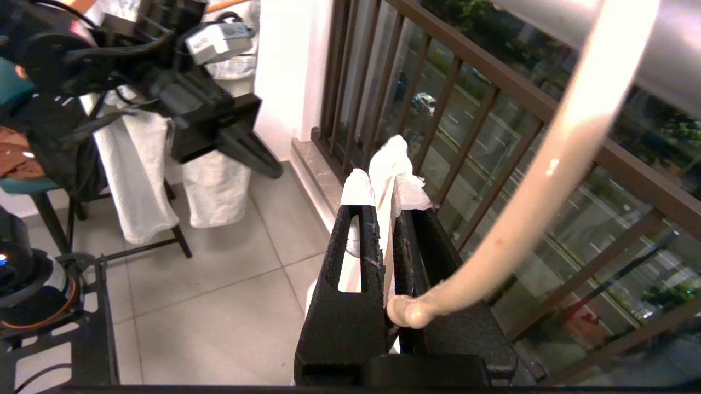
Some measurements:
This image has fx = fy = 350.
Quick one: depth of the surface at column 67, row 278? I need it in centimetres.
44.3 cm
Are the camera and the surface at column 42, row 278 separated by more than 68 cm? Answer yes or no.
no
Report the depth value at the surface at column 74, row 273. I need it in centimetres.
45.6 cm
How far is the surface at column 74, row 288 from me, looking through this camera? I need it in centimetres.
44.7 cm
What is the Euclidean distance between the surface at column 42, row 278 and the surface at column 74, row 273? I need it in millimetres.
57 mm
